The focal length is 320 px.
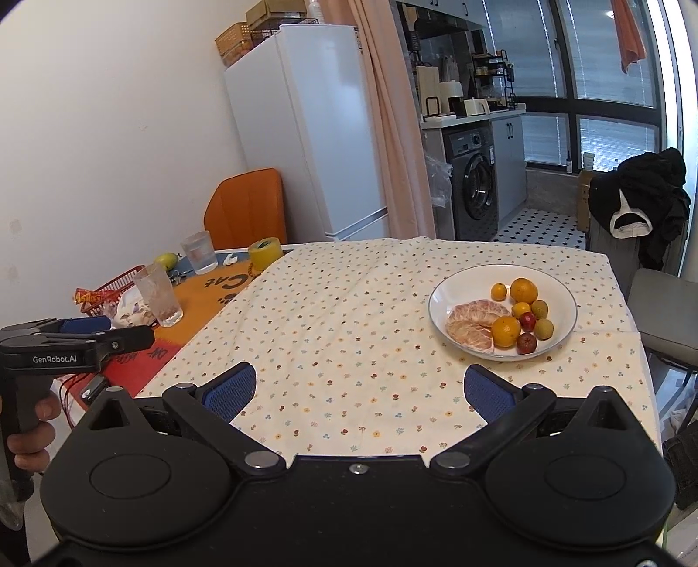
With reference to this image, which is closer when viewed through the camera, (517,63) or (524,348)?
(524,348)

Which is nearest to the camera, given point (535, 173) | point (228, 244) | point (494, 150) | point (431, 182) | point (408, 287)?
point (408, 287)

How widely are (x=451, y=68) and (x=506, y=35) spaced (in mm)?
675

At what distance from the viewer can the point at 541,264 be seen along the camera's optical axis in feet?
1.754

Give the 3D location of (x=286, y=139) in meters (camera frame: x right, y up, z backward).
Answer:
(-0.284, 0.588, -1.170)

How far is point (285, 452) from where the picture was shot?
1.053ft

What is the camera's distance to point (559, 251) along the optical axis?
1.841 ft

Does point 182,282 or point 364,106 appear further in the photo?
point 364,106

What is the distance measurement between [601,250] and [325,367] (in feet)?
4.004

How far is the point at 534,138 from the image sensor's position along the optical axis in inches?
93.28

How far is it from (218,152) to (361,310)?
4.203 feet

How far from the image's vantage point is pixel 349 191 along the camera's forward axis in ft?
4.210

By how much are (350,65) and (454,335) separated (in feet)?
3.997

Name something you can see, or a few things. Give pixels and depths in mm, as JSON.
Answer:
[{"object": "white bowl", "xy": [563, 301], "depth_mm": 383}, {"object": "flower-print tablecloth", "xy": [349, 314], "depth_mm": 523}]

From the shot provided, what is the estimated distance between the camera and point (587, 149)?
2.056 meters

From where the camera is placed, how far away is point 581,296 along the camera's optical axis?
0.426 m

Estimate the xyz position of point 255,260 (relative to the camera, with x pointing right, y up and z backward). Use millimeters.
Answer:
(-245, 67, -751)

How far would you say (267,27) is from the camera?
99.2cm
